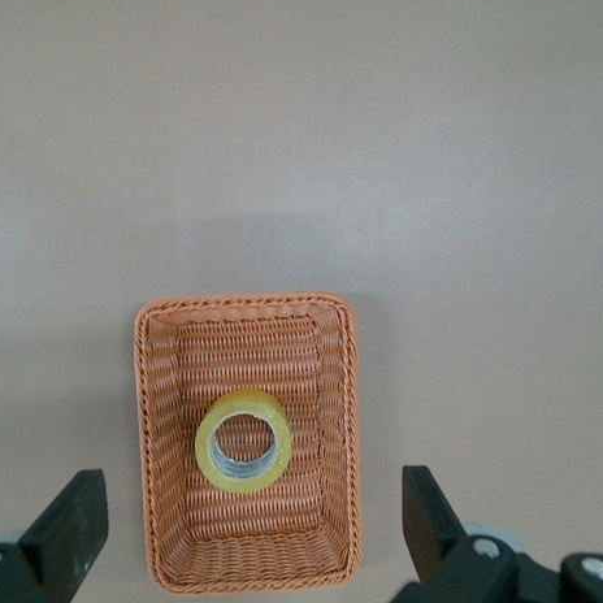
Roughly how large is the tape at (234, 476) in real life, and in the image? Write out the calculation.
Real size ~ 11.8 cm
Edges: (243, 389), (243, 491)
Size in the image = 491 - 389 = 102 px
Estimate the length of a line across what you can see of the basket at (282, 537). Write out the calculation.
Real size ~ 24.2 cm
Edges: (141, 447), (356, 439)
Size in the image = sqrt((356 - 141)**2 + (447 - 439)**2) = 215 px
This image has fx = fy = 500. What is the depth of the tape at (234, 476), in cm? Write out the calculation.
Depth = focal length * real size / size in the image = 500 * 11.8 / 102 = 57.8 cm
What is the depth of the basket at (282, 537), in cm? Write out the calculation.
Depth = focal length * real size / size in the image = 500 * 24.2 / 215 = 56.3 cm
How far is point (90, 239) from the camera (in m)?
0.606
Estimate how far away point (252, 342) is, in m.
0.615
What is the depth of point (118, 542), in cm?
62.6
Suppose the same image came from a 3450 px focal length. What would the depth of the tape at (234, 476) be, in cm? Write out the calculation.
Depth = focal length * real size / size in the image = 3450 * 11.8 / 102 = 399.1 cm
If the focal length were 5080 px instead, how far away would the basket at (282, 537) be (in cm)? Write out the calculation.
Depth = focal length * real size / size in the image = 5080 * 24.2 / 215 = 571.8 cm
